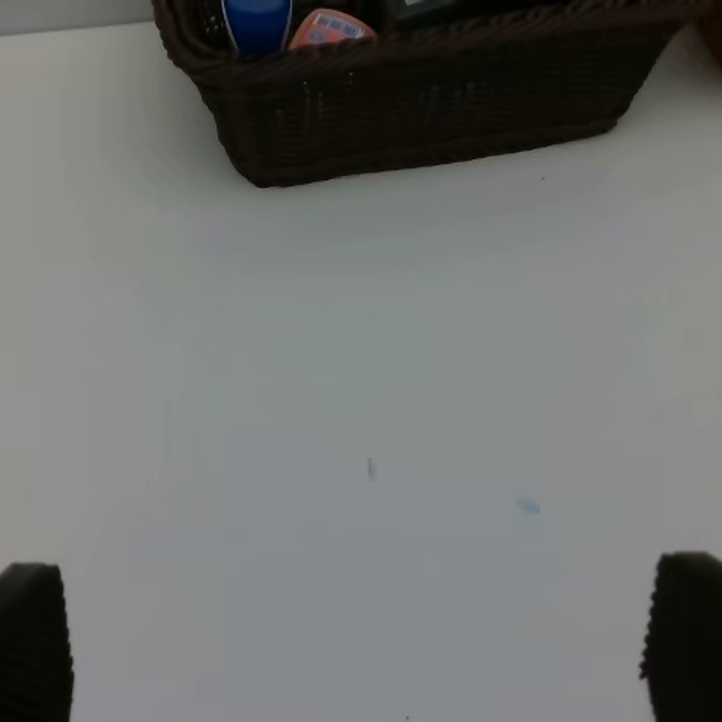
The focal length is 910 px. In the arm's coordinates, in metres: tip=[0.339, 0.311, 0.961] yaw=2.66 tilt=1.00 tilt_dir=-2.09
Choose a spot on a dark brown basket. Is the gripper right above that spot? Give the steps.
Dark brown basket: at (542, 75)
Going straight down, the gripper lands: below the picture
Offset right in the picture ≈ 0.114 m
Offset up in the picture ≈ 0.336 m
Picture right, in the arm's axes = (cos(yaw), sin(yaw)) = (cos(2.66), sin(2.66)) = (-0.886, 0.463)
Picture up, in the arm's axes = (-sin(yaw), cos(yaw)) = (-0.463, -0.886)
Move = offset right * picture right + offset up * picture up = 0.114 * (-0.886, 0.463) + 0.336 * (-0.463, -0.886) = (-0.257, -0.245) m
New position = tip + move = (0.339, 0.311) + (-0.257, -0.245) = (0.082, 0.066) m
Distance to move = sqrt((-0.257)^2 + (-0.245)^2) = 0.355 m
Lined up (within 0.02 m)? 0.355 >= 0.02, so no
